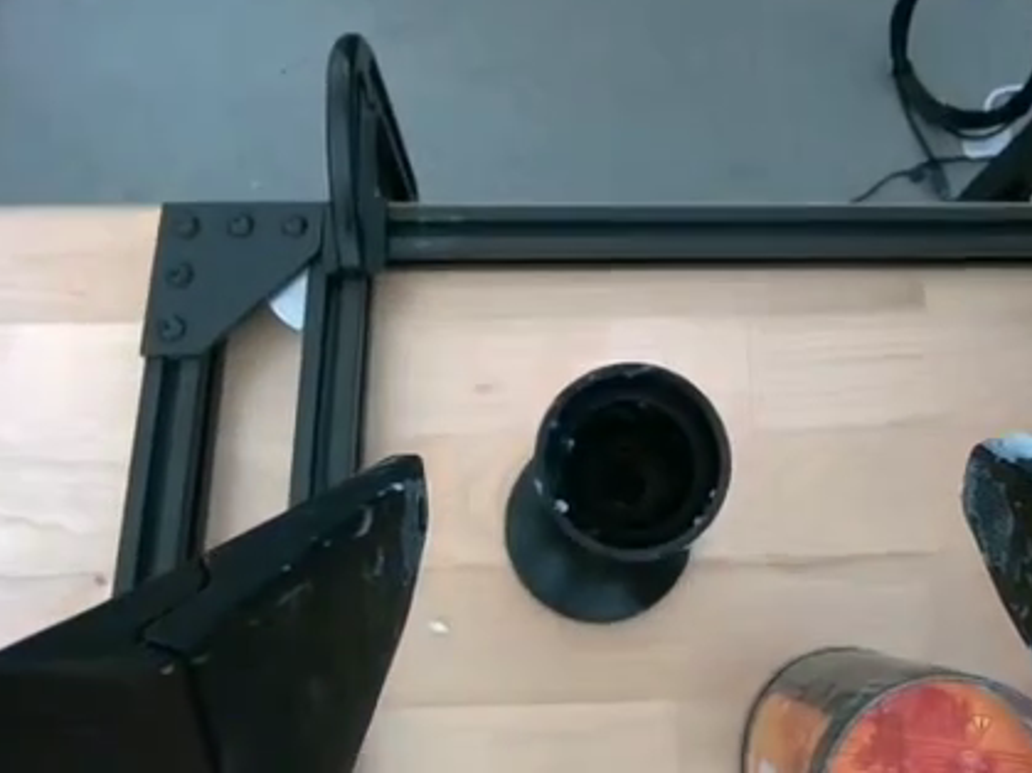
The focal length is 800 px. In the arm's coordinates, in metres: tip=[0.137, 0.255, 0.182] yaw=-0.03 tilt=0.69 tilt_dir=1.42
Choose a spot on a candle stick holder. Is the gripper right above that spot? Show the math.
Candle stick holder: at (616, 486)
Going straight down, the gripper lands at: (656, 508)
Gap right in the picture ≈ -0.005 m
Gap up in the picture ≈ 0.006 m
Picture right, in the arm's axes = (cos(yaw), sin(yaw)) = (cos(-0.03), sin(-0.03)) = (1.000, -0.030)
Picture up, in the arm's axes = (-sin(yaw), cos(yaw)) = (0.030, 1.000)
Move = gap right × picture right + gap up × picture up = -0.005 × (1.000, -0.030) + 0.006 × (0.030, 1.000) = (-0.005, 0.006) m
Goal = tip + move = (0.137, 0.255) + (-0.005, 0.006) = (0.132, 0.261) m
Length of the move = √((-0.005)² + 0.006²) = 0.008 m
Lined up (within 0.02 m)? 0.008 < 0.02, so yes
